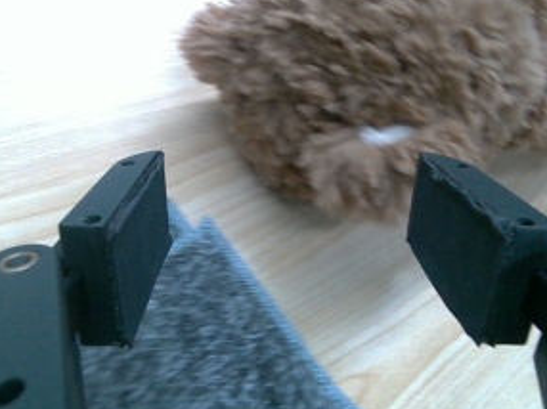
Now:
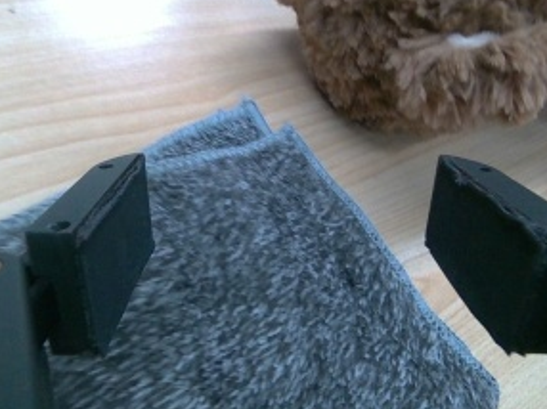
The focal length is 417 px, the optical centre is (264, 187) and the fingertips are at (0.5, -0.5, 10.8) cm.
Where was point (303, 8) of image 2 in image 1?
[222, 88]
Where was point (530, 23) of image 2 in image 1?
[442, 116]
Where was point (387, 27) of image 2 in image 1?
[300, 119]
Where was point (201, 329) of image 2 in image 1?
out of view
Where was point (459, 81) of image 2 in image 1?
[371, 187]
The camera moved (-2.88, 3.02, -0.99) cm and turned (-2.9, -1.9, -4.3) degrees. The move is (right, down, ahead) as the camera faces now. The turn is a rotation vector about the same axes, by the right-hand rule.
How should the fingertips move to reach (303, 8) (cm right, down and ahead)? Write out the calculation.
In image 1: (222, 88)
Lens distortion: small
Corrected for the turn = (222, 88) rotated by (2.9, 1.9, 4.3) degrees = (244, 63)
Disparity in x = 244 - 303 = -59 px
Pixels from centre = 244 - 264 = -20 px
Depth = (focal length · move right - pixels from centre · move ahead) / disparity = (417 · (-2.88) - (-20) · (-0.99)) / (-59) = (-1200.96 - 19.8) / (-59) = -1220.76 / (-59) = 20.7 cm
Right of the camera = (x - centre x) · depth / focal length = (303 - 264) · 20.7 / 417 = 1.9 cm
Down from the camera = (y - centre y) · depth / focal length = (8 - 187) · 20.7 / 417 = -8.9 cm
From the fingertips = (right, down, depth) - fingertips = (1.9, -8.9, 20.7) - (0.5, -0.5, 10.8) = (1.4, -8.4, 9.9) cm
Between the fingers? no
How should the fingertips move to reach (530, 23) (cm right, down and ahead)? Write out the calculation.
In image 1: (442, 116)
Lens distortion: small
Corrected for the turn = (442, 116) rotated by (2.9, 1.9, 4.3) degrees = (466, 107)
Disparity in y = 107 - 23 = 84 px
Pixels from centre = 107 - 187 = -80 px
Depth = (focal length · move down - pixels from centre · move ahead) / disparity = (417 · 3.02 - (-80) · (-0.99)) / 84 = (1259.34 - 79.2) / 84 = 1180.14 / 84 = 14.0 cm
Right of the camera ≈ 9.1 cm
Down from the camera ≈ -5.6 cm
From the fingertips = (right, down, depth) - fingertips = (9.1, -5.6, 14.0) - (0.5, -0.5, 10.8) = (8.6, -5.1, 3.2) cm
Between the fingers? no
